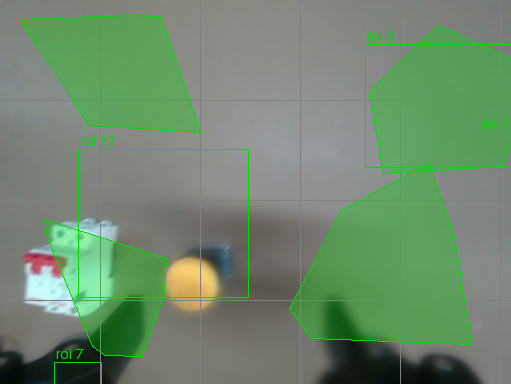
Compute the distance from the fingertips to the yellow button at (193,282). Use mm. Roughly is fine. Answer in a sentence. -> The straight-line distance between the gripper tips and the yellow button at (193,282) is 68mm.
